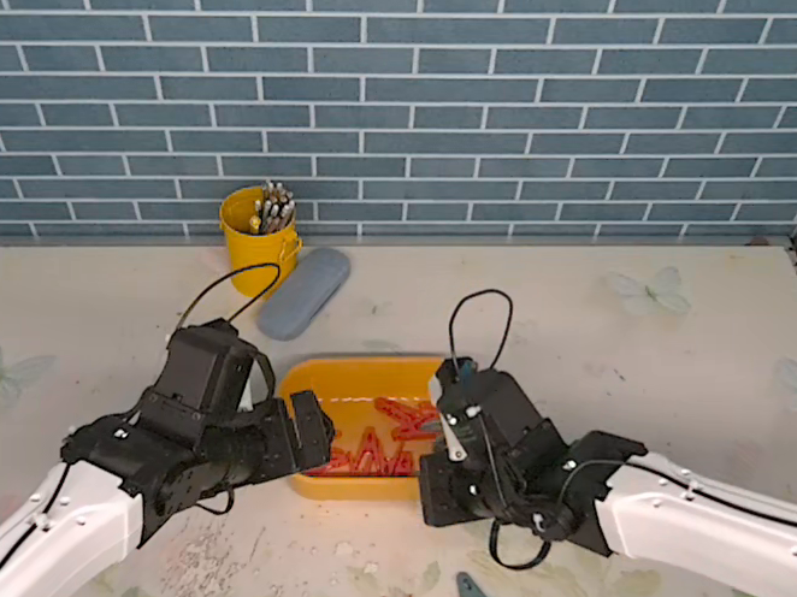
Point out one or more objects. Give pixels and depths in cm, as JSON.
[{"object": "teal clothespin", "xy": [464, 586], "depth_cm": 90.9}]
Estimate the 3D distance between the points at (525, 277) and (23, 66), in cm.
69.1
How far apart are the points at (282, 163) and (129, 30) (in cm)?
25.4
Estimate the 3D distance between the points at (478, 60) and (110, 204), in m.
0.529
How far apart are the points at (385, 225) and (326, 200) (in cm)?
9.9
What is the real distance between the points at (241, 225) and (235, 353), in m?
0.449
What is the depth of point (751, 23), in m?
1.015
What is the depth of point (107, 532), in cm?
54.9
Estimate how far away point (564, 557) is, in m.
0.942
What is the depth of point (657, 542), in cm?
58.6
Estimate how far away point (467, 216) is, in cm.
124.1
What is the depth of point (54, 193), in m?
1.208
